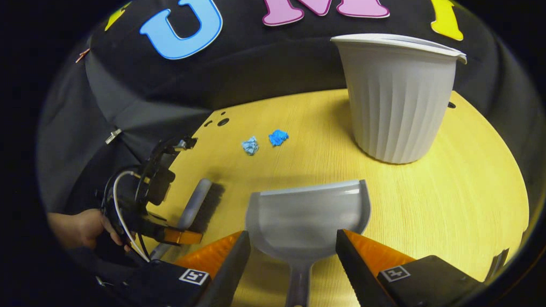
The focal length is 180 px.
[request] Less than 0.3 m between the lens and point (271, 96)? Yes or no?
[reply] No
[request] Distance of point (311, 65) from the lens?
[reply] Approximately 0.465 m
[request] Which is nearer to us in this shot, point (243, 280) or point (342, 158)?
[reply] Point (243, 280)
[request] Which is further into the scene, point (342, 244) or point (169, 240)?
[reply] Point (169, 240)
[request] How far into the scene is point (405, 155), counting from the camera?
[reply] Approximately 0.231 m
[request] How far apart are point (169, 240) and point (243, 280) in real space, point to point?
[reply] Approximately 0.139 m
